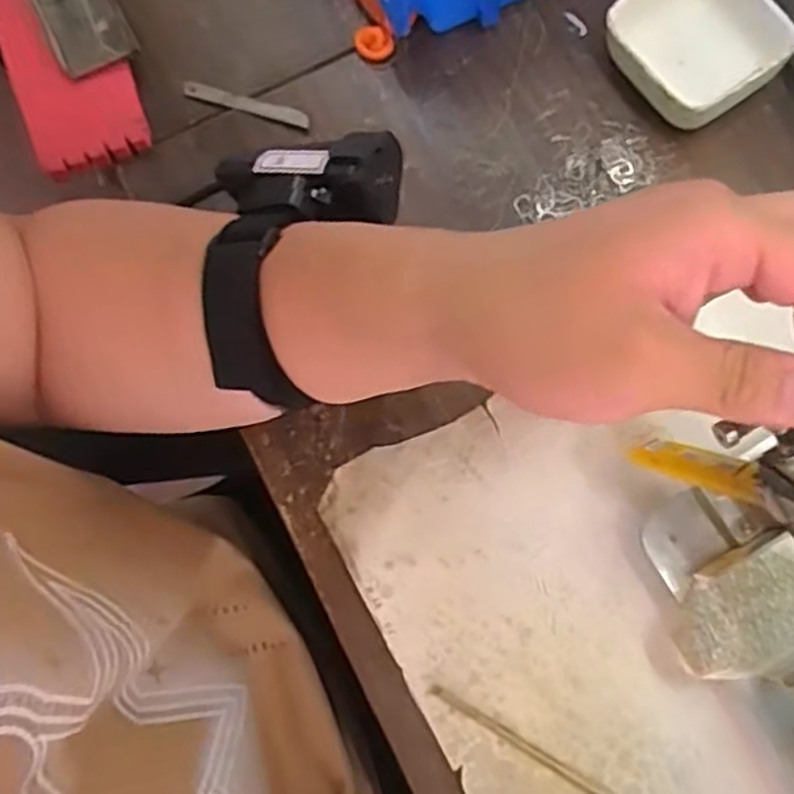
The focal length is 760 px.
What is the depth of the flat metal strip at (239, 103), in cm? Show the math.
Endpoints: (182, 88), (310, 123)
Physical span ≈ 7.6 cm
Apparent span = √((310 - 182)² + (123 - 88)²) = 133 px
Distance = focal length · physical span / apparent span = 760 · 7.6 / 133 = 43.4 cm
